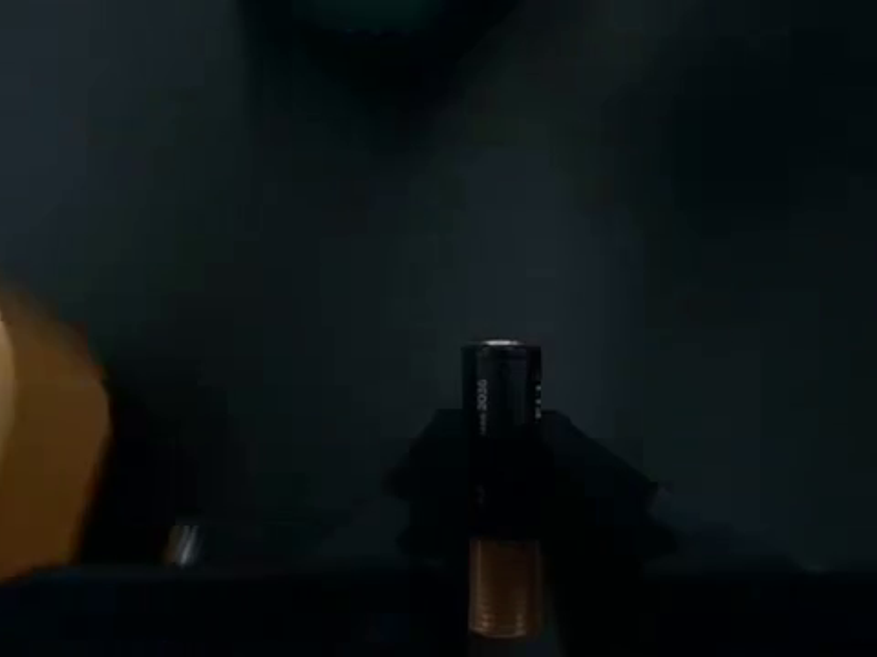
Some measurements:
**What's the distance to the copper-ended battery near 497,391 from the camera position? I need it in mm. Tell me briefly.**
The camera is 101 mm from the copper-ended battery near 497,391.

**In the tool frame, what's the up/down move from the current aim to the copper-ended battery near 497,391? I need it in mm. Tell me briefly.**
Go 12 mm up.

